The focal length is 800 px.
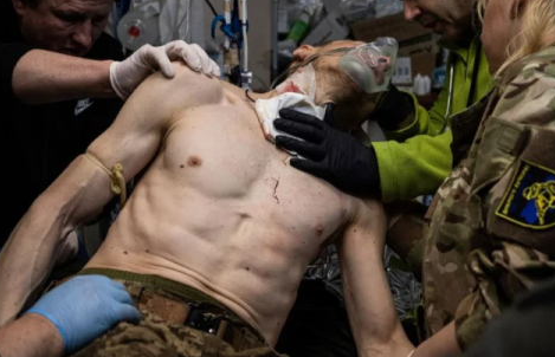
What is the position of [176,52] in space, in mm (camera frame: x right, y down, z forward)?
(-279, -350, 2186)

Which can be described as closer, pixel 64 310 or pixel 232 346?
pixel 64 310

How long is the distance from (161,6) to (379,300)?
2.01m

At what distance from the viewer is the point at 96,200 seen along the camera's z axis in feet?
6.70

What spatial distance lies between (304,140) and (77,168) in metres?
0.61

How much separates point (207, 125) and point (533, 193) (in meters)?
0.95

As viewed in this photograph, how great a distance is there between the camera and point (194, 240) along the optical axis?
6.49 ft

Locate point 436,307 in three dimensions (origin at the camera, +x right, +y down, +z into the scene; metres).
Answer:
(0.34, 0.28, 1.74)

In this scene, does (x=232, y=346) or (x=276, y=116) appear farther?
(x=276, y=116)

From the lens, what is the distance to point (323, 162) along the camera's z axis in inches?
84.3

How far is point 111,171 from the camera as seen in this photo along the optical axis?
2053 mm

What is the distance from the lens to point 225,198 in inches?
80.4

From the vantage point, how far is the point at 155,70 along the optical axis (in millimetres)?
2166

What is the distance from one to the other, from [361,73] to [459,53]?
2.06 feet

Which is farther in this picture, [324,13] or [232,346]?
[324,13]

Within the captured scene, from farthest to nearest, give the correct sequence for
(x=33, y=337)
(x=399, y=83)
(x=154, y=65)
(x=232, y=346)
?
(x=399, y=83), (x=154, y=65), (x=232, y=346), (x=33, y=337)

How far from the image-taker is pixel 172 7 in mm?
3546

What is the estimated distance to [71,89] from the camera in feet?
6.92

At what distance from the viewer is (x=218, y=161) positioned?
6.76 feet

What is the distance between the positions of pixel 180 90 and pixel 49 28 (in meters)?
0.67

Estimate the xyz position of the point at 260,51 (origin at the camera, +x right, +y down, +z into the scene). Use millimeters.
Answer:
(-94, -719, 4461)

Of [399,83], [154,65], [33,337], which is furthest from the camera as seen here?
[399,83]

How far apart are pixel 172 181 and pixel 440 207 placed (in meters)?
0.71
